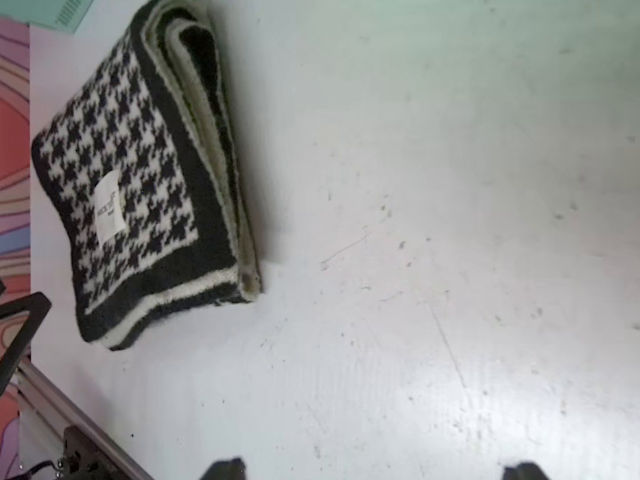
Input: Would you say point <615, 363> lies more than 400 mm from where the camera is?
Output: no
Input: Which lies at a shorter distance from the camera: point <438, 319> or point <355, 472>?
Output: point <438, 319>
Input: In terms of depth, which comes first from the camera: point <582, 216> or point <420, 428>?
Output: point <582, 216>
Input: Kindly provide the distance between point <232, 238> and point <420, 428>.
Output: 137 mm
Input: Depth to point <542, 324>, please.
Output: 173 mm
